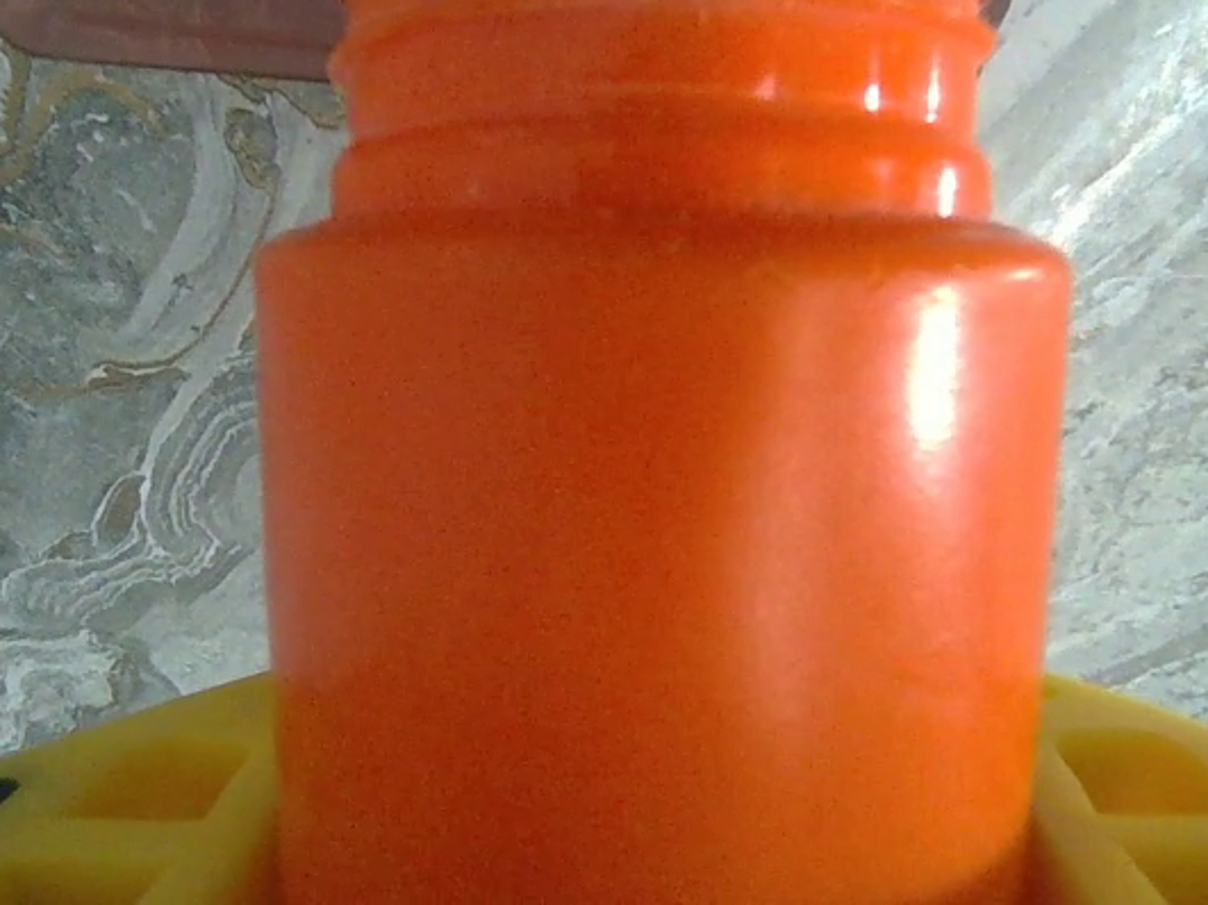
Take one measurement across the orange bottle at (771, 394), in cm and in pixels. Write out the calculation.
Physical span ≈ 5.3 cm
Edges: (262, 394), (1061, 394)
Span in the image = 1061 − 262 = 799 px
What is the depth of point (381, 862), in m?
0.06
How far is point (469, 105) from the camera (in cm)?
5.5
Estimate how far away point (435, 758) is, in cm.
5.3
